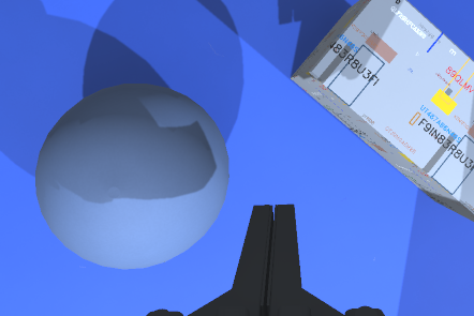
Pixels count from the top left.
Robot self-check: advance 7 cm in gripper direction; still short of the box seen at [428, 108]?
no
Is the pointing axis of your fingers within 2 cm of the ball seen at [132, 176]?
no
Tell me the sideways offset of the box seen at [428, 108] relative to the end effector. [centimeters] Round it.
Something like 6 cm right.
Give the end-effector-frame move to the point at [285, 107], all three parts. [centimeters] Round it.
That's 0 cm right, 0 cm up and 9 cm forward.
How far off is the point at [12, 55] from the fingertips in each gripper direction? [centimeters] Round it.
12 cm left, 3 cm up and 8 cm forward to reach the point at [12, 55].
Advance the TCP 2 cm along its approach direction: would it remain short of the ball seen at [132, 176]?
no
